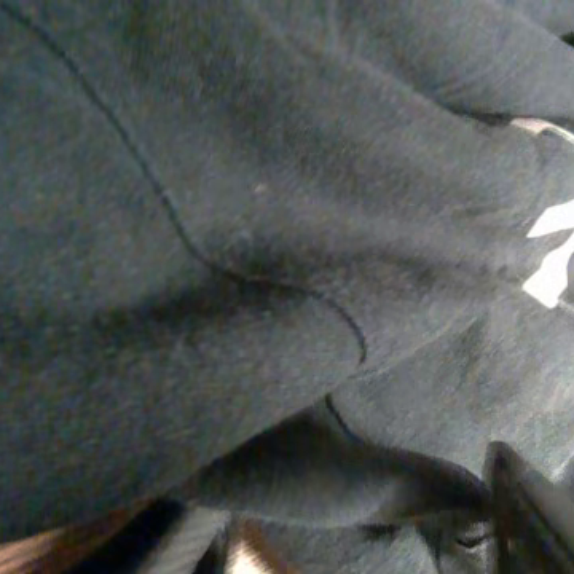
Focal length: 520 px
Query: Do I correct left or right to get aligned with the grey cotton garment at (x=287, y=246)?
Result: Hmm, left.
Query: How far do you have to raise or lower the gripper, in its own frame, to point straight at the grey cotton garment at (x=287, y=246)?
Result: Shift 3.8 centimetres up.
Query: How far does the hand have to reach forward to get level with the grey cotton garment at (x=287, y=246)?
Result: Approx. 1.6 centimetres.
